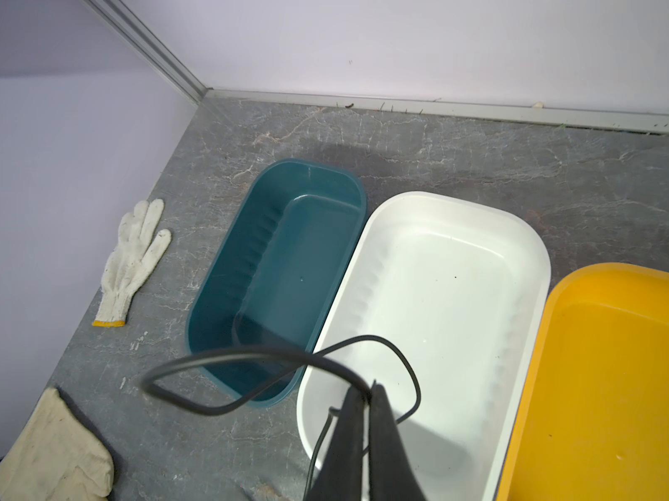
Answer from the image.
Comparing the spot at <277, 387> and the spot at <82, 41>, the more distant object is the spot at <82, 41>.
The camera's distance to the spot at <201, 157> comes out to 54.1cm.
The camera sees the spot at <75, 41> at a depth of 48.9cm.
The spot at <479, 334> lies at roughly 26.3cm from the camera.
Relative to the camera, the spot at <614, 426> sits at a depth of 20.6cm.
